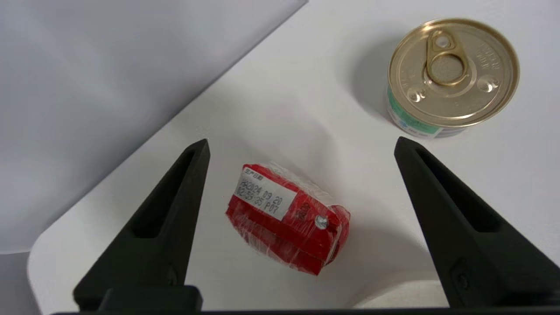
The distance from the camera to pixel (x=102, y=112) exceeds that to the milk at (x=286, y=218) by 8.1 centimetres.
Pixel (x=102, y=115) sits 20.0 centimetres from the camera.
Along the camera's viewing axis, pixel (x=374, y=119) is 20.3 centimetres out.
Of pixel (x=257, y=291) and pixel (x=272, y=253), the one in front from the camera's view is pixel (x=272, y=253).
The distance from the camera to pixel (x=210, y=193) is 22.2 centimetres.
